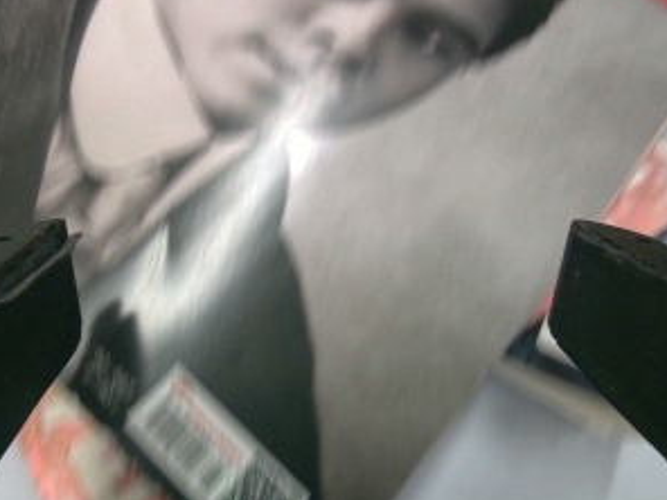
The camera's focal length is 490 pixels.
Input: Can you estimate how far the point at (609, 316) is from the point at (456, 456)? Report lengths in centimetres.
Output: 7.8 cm
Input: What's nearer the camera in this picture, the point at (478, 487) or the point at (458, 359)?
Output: the point at (458, 359)
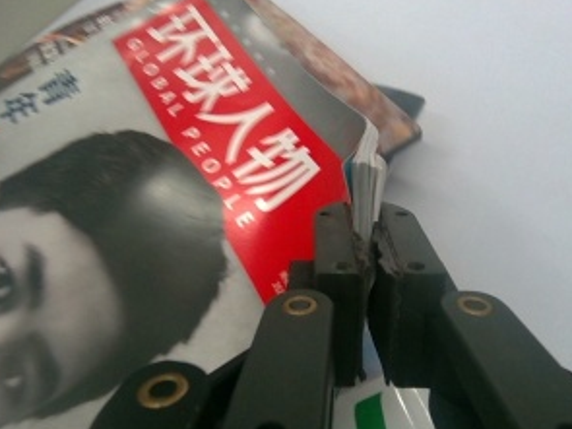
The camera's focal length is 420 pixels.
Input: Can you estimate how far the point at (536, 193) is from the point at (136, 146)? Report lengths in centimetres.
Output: 17.6 cm
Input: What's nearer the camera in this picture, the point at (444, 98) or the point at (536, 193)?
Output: the point at (536, 193)
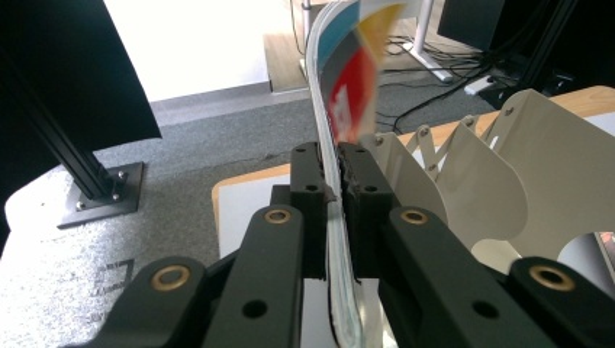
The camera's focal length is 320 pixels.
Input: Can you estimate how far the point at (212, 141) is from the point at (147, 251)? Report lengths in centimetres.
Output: 63.0 cm
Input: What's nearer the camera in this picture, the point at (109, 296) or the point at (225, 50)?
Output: the point at (109, 296)
